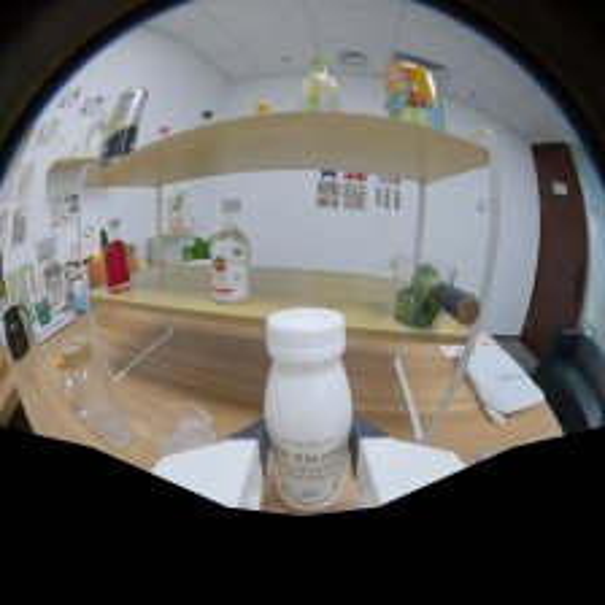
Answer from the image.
(1) Please compute the straight-line distance between the desk at (203, 384) and the two-tier wooden shelf at (290, 147).
(A) 17cm (B) 24cm (C) 34cm (D) 12cm
Solution: C
(2) Length of the straight line joining the point at (371, 403) and the red kettle at (117, 266)?
(A) 40cm (B) 20cm
Solution: A
(3) What's the depth to the two-tier wooden shelf at (290, 147)?
(A) 20cm (B) 10cm
Solution: A
(4) how far away is the red kettle at (117, 266) from the camera in this shot
(A) 23cm (B) 50cm
Solution: A
(5) Find the depth of the point at (330, 452).
(A) 16cm (B) 6cm (C) 25cm (D) 10cm
Solution: D
